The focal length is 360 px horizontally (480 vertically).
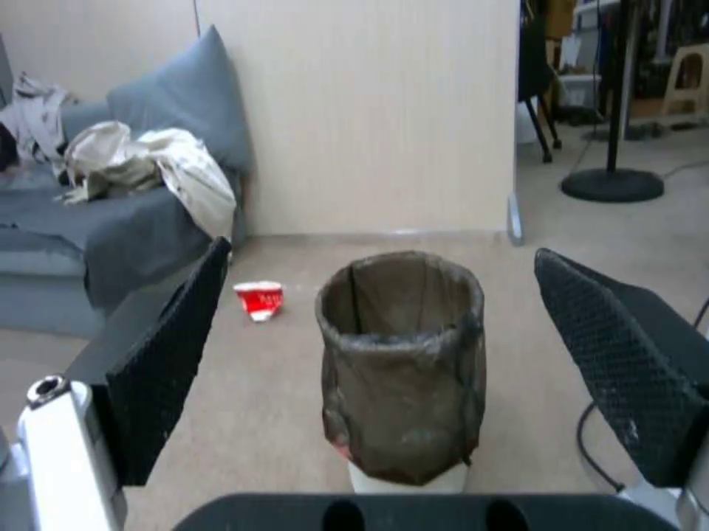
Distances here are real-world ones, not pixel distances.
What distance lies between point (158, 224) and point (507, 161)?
1.242m

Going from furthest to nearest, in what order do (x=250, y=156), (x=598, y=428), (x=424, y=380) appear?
(x=250, y=156)
(x=598, y=428)
(x=424, y=380)

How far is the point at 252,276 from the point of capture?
4.378ft

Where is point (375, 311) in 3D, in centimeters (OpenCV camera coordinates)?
(3.6, 6.3, 64.8)

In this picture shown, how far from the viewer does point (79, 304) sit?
1039mm

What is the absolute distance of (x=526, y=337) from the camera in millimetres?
857

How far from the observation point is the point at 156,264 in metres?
1.178

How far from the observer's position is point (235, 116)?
58.85 inches

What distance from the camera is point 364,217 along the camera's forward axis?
1.546 metres

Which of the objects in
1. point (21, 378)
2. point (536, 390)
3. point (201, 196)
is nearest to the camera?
point (536, 390)

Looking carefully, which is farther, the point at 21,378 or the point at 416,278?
the point at 21,378

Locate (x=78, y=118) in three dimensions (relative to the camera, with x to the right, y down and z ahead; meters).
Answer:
(-1.252, -0.499, 1.612)

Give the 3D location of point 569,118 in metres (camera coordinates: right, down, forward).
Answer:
(1.906, -0.982, 3.181)

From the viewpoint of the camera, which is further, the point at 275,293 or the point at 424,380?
the point at 275,293

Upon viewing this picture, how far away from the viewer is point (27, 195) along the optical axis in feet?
4.913

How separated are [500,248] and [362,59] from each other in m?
0.747

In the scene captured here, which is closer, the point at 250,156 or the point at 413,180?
the point at 413,180

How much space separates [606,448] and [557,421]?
76 mm

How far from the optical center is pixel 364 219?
1.547m

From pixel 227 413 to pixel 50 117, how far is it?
1.616m

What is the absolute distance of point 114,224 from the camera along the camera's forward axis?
41.38 inches

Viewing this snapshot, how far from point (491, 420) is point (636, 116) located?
336.5 cm

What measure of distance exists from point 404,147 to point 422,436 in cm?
110.8
